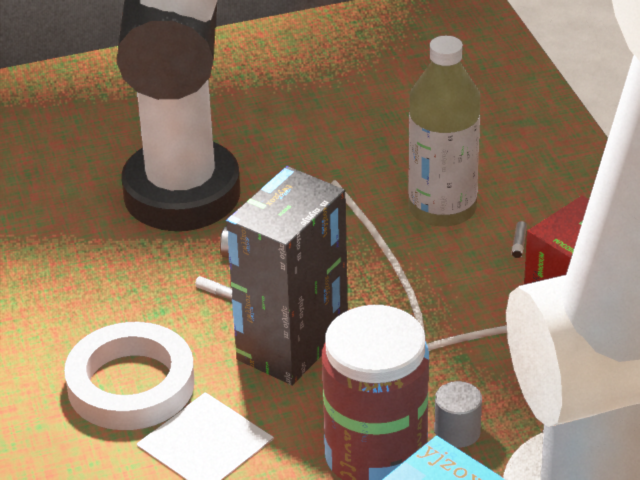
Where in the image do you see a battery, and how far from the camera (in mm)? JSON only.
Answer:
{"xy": [519, 239], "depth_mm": 1834}

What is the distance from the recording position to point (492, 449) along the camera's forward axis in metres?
1.64

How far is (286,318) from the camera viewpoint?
1.65 metres

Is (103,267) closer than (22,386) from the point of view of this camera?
No

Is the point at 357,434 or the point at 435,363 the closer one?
the point at 357,434

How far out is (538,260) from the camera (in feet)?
5.25

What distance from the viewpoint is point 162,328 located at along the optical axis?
1.73 meters

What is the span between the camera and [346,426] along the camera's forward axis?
1.56m

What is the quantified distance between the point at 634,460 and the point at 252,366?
38.5 cm

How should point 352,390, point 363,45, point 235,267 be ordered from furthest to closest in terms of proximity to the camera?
point 363,45
point 235,267
point 352,390

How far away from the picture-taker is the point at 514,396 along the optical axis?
168.6 cm

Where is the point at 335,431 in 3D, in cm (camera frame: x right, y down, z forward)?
(1.3, 15.8, 157.6)

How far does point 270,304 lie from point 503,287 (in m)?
0.26

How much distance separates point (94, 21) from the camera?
82.44 inches

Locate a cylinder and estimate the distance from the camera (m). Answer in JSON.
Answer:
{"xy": [458, 413], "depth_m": 1.612}

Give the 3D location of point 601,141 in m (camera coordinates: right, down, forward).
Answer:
(0.289, -0.101, 1.968)

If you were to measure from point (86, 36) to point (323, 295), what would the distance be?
0.56m

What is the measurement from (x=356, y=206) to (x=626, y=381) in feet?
1.74

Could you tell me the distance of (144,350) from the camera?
173.2cm
